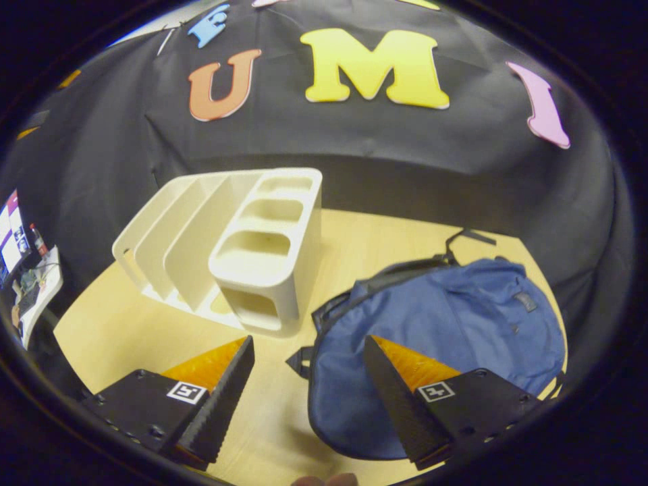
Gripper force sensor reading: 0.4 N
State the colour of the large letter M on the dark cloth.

The letter M is yellow.

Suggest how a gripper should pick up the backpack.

Grip a strap or fabric fold.

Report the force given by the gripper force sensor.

The gripper force sensor reads 0.4 N.

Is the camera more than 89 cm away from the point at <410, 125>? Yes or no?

No

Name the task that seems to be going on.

Handling a backpack with a gripper.

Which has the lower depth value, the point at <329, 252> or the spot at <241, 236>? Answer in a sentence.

The spot at <241, 236> is nearer the lens.

